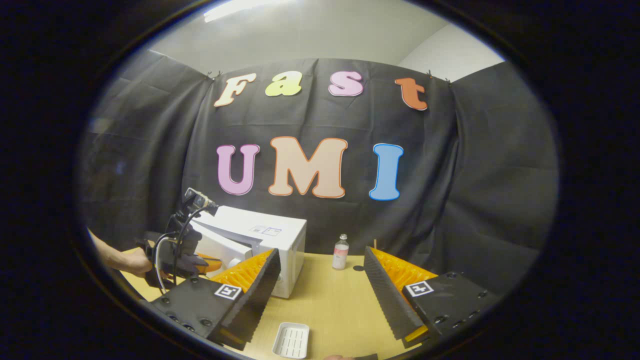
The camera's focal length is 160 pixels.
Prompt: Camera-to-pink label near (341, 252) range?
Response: ~605 millimetres

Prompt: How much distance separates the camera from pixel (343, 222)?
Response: ~742 millimetres

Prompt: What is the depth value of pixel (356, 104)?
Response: ~708 millimetres

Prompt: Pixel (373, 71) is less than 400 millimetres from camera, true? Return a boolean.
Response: False

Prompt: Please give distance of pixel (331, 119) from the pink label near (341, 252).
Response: ~684 millimetres

